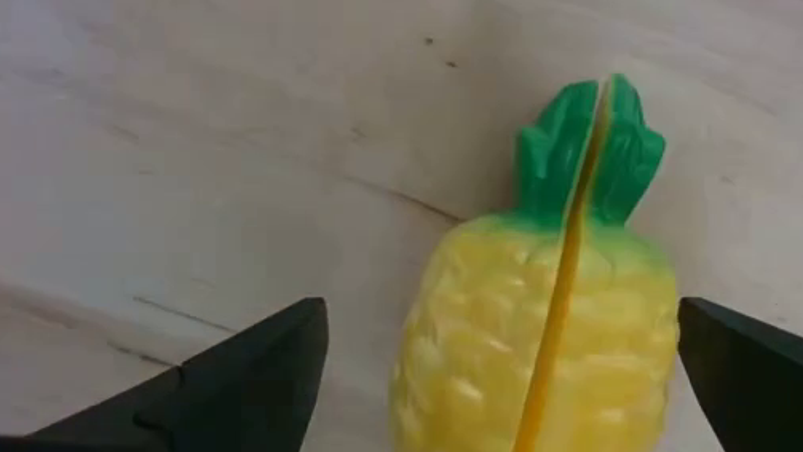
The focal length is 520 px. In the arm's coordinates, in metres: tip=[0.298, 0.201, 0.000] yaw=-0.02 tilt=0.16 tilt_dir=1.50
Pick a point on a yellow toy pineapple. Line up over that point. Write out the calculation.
Yellow toy pineapple: pixel (543, 369)
Going straight down, the gripper lands at: (517, 319)
Gap right in the picture ≈ 0.000 m
Gap up in the picture ≈ 0.005 m (as if seen from straight overhead; perspective puts the point's pixel below the landing spot)
Picture right, in the arm's axes = (cos(yaw), sin(yaw)) = (cos(-0.02), sin(-0.02)) = (1.000, -0.020)
Picture up, in the arm's axes = (-sin(yaw), cos(yaw)) = (0.020, 1.000)
Move = gap right × picture right + gap up × picture up = 0.000 × (1.000, -0.020) + 0.005 × (0.020, 1.000) = (0.000, 0.005) m
Target = tip + move = (0.298, 0.201) + (0.000, 0.005) = (0.298, 0.206) m
Distance to move = √(0.000² + 0.005²) = 0.005 m
Lined up before moving (within 0.02 m)? 0.005 < 0.02, so yes
